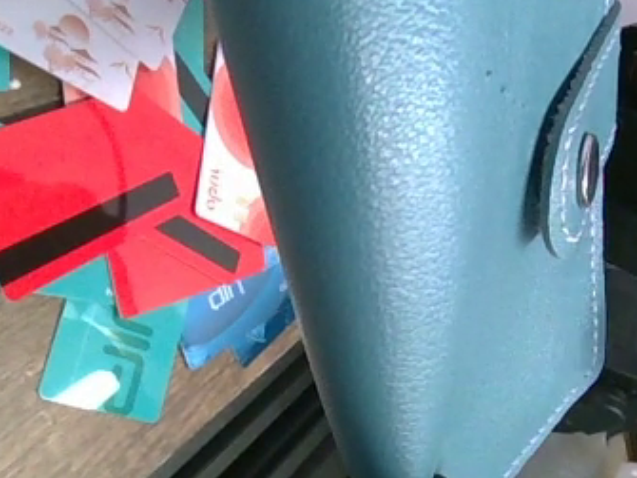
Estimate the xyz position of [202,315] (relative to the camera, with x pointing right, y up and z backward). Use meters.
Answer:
(-0.050, -0.033, -0.330)

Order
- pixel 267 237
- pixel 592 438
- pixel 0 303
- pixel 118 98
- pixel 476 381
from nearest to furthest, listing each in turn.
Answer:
pixel 476 381 → pixel 0 303 → pixel 118 98 → pixel 267 237 → pixel 592 438

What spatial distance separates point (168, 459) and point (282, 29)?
0.283 meters

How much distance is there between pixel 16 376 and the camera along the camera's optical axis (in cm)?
26.5

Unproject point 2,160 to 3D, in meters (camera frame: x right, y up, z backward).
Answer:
(-0.105, 0.026, -0.260)

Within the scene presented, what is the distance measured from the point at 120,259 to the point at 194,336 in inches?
1.99

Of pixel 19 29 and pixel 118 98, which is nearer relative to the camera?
pixel 19 29

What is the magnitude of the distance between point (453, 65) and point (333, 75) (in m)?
0.011

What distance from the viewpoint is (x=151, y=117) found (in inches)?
12.22

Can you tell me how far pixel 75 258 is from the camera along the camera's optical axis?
0.915 ft

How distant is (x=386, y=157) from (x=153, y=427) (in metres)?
0.270

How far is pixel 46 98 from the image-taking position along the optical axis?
0.278m

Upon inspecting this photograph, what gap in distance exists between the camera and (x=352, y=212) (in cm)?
6.4

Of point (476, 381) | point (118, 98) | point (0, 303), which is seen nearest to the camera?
point (476, 381)

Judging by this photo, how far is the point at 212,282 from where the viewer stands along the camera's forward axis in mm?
332

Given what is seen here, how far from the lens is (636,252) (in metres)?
0.199

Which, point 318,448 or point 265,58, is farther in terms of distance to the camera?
point 318,448

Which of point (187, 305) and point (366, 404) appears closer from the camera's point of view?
point (366, 404)

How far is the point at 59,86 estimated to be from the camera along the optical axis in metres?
0.283

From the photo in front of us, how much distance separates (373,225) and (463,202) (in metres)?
0.010

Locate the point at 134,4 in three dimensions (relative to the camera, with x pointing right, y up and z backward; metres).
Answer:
(-0.072, 0.093, -0.305)

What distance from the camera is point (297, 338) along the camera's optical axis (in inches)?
14.94
